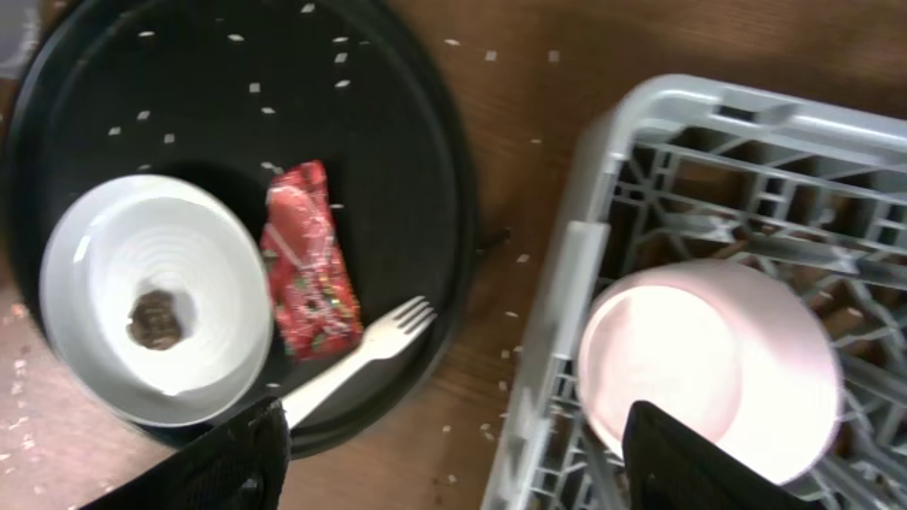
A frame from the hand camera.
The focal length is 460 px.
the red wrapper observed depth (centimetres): 32.5
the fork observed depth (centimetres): 32.1
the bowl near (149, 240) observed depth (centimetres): 35.0
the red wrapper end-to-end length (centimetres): 13.0
